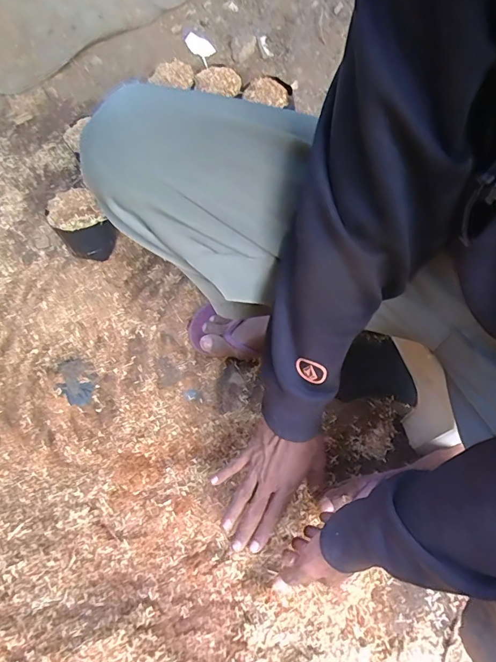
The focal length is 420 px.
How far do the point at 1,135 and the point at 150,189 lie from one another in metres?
0.857

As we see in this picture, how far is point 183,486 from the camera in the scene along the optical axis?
62.7cm

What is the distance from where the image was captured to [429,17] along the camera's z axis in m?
0.194

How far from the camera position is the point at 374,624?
569 millimetres

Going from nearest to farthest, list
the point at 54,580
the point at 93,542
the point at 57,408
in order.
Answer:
the point at 54,580, the point at 93,542, the point at 57,408

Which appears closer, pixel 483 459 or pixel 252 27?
pixel 483 459

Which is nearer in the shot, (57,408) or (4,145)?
(57,408)

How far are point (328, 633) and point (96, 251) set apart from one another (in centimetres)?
69.6

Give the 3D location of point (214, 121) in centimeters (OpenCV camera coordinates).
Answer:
(-2.6, -16.3, 32.9)

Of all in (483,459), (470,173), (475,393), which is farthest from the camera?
(475,393)

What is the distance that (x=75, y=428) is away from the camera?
0.683 m

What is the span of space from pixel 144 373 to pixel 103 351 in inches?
3.33

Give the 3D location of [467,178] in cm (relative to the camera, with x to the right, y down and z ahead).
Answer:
(13.0, -9.1, 25.2)

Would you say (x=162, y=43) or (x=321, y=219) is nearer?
(x=321, y=219)

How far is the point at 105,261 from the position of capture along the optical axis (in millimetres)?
790

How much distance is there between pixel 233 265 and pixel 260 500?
300 mm

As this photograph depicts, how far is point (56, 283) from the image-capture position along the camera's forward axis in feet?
2.608

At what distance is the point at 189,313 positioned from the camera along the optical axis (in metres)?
0.750

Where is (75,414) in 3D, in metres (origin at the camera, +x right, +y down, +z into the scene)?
(-0.285, 0.137, 0.691)

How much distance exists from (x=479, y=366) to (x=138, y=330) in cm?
54.4

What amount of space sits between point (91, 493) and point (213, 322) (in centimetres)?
32.3

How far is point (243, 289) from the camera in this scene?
16.39 inches

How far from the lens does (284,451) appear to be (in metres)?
0.517
